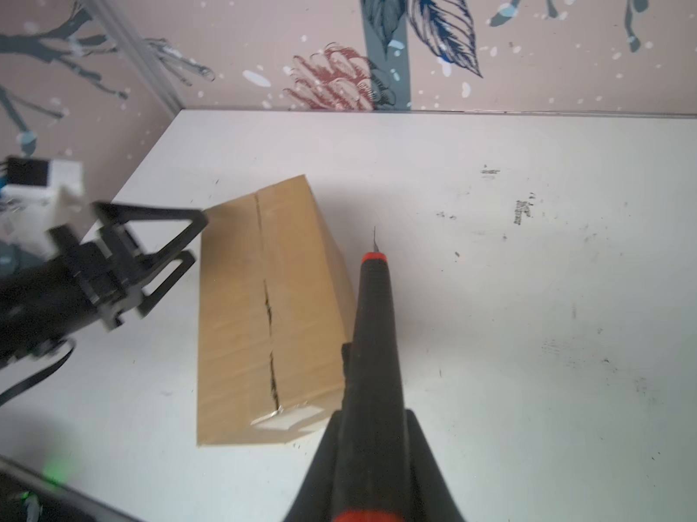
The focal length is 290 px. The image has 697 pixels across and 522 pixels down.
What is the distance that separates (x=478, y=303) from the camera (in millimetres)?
394

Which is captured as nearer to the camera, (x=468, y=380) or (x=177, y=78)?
(x=468, y=380)

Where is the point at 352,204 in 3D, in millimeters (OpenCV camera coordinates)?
(10, -95, 527)

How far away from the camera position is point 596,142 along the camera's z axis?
47.0 centimetres

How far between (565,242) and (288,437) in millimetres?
443

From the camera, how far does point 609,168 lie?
1.451 feet

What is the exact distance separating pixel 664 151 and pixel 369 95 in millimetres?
547

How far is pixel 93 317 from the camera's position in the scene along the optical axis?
10.36 inches

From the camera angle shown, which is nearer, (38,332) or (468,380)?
(38,332)

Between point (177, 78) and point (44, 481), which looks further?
point (177, 78)

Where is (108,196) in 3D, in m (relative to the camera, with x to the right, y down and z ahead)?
(-0.558, -0.142, 0.737)

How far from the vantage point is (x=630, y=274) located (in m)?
0.363

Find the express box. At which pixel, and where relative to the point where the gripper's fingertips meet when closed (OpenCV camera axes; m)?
[232, 325], offset (-0.112, 0.006, 0.185)

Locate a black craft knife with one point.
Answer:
(375,307)

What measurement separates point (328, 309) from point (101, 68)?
0.799 meters

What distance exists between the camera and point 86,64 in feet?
2.170

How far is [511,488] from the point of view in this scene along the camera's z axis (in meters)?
0.299

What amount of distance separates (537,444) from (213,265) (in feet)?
1.294

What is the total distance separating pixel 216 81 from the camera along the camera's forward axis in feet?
2.455
